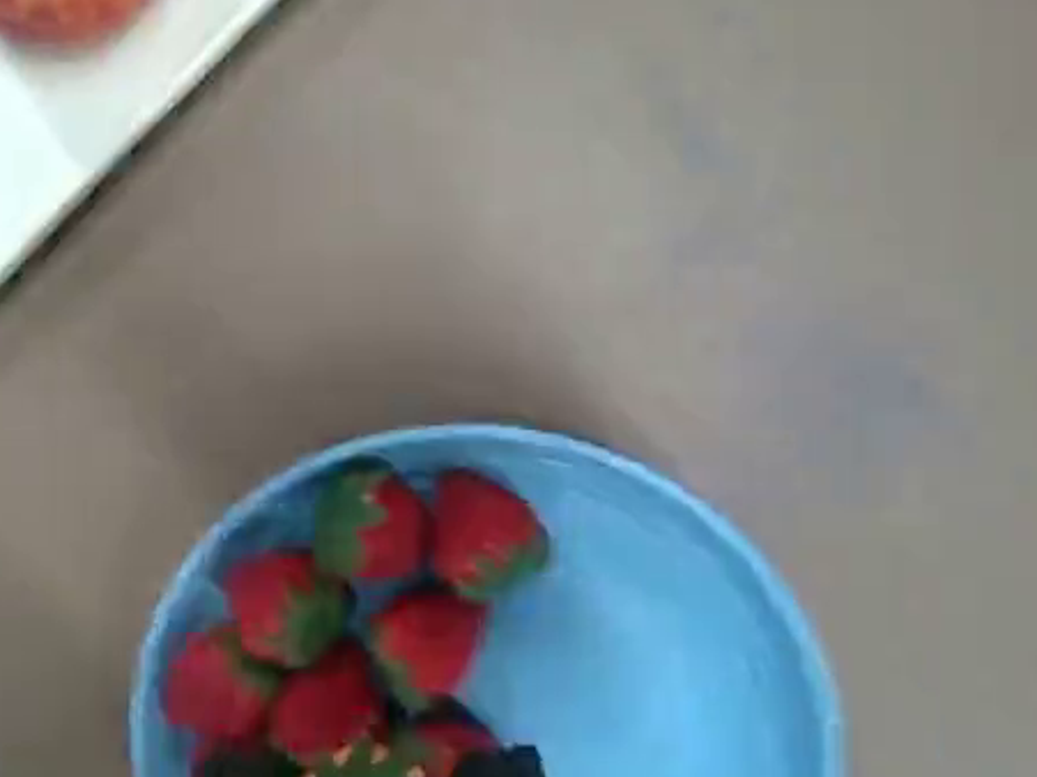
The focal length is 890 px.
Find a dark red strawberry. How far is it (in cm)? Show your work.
Position in the image: (488, 532)
Opposite edges: (488, 599), (494, 482)
Span in the image = sqrt((494 - 488)**2 + (599 - 482)**2) = 117 px
Actual span ~ 3.1 cm
Depth = focal length * actual span / span in the image = 890 * 3.1 / 117 = 23.6 cm
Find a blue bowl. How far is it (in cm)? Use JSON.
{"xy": [663, 674], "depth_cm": 25.7}
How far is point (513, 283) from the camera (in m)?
0.243
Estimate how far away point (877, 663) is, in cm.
25.4
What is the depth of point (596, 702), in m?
0.261
